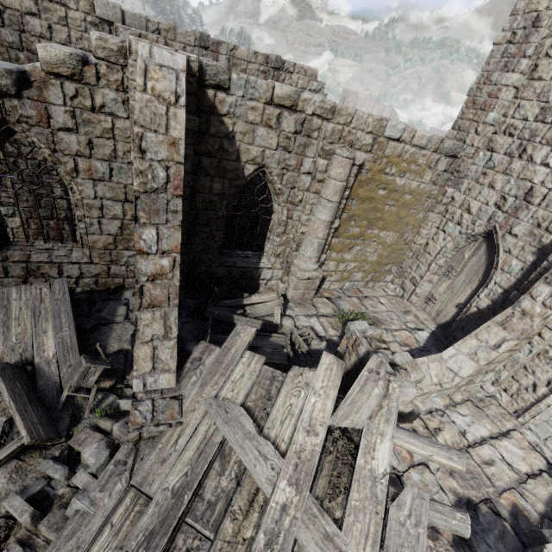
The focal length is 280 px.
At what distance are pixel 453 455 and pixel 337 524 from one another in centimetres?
201

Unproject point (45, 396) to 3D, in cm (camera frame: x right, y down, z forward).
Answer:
(-448, 234, 536)

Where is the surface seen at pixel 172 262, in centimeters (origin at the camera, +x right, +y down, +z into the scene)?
(-183, -24, 489)

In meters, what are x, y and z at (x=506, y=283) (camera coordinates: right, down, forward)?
(6.94, 0.22, 8.30)

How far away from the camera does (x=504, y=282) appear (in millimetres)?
8359

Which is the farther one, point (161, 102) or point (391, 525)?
point (161, 102)

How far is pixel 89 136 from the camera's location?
5.92 m

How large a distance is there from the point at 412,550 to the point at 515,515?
4.32 meters

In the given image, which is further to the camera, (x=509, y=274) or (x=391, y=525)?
(x=509, y=274)

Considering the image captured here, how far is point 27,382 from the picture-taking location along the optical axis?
5.35 m

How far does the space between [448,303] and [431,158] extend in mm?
5188

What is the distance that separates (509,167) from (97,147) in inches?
441

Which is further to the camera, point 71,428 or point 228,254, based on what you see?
point 228,254

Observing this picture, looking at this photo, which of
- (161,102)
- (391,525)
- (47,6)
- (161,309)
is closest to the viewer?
(391,525)

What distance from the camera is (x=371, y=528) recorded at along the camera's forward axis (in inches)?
142

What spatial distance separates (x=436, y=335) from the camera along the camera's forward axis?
10.3 metres

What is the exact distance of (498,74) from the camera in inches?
326

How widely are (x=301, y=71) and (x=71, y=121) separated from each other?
7923mm

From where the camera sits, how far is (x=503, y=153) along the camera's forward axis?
8.47m

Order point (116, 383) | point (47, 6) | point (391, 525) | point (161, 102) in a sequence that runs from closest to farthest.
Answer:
point (391, 525) → point (161, 102) → point (116, 383) → point (47, 6)

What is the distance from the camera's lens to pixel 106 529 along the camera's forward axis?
12.4ft

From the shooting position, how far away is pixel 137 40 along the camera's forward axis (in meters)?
5.12

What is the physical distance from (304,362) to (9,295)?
7.15 metres
